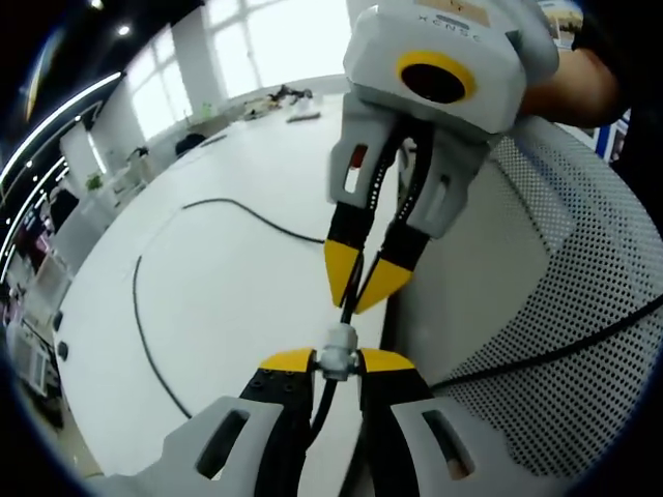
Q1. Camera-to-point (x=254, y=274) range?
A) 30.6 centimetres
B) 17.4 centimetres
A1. A

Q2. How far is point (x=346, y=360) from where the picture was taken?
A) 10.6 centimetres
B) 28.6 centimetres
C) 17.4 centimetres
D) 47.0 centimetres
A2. A

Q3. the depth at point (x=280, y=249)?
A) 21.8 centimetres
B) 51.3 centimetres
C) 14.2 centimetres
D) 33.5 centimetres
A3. D

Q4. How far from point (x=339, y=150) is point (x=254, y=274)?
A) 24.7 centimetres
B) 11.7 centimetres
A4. A

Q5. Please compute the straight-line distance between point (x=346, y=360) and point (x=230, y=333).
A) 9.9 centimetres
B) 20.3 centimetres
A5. B

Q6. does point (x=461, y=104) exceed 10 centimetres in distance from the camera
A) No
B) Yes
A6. A

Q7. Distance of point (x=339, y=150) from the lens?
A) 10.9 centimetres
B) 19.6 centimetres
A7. A

